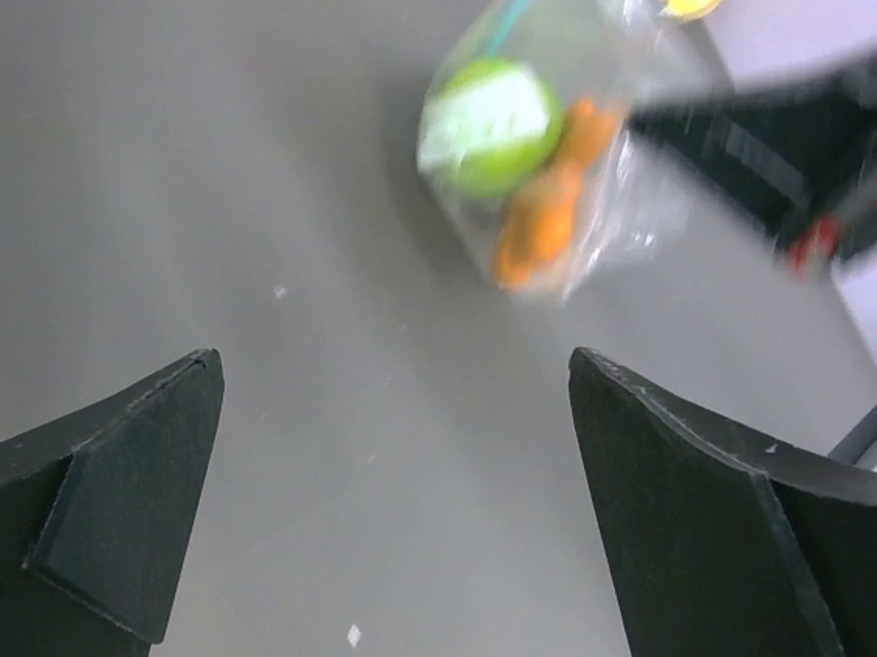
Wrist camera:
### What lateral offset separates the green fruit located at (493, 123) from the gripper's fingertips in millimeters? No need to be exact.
My estimate is 50 millimeters right.

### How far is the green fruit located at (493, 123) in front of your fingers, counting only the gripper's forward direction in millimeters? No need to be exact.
181 millimeters.

